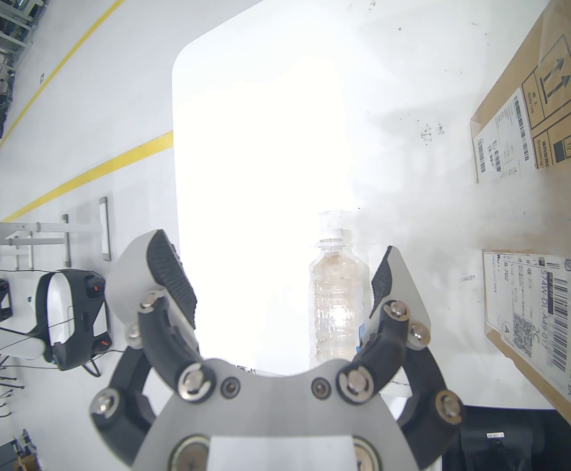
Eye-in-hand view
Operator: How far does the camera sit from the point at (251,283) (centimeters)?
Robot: 33.5 centimeters
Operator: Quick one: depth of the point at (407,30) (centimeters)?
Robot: 23.5 centimeters
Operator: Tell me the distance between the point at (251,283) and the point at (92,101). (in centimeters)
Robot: 231.5 centimeters
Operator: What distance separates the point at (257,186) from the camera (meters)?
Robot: 0.327 meters
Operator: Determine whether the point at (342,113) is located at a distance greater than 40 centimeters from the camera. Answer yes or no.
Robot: no
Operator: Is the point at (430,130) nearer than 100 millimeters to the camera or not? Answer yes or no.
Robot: no
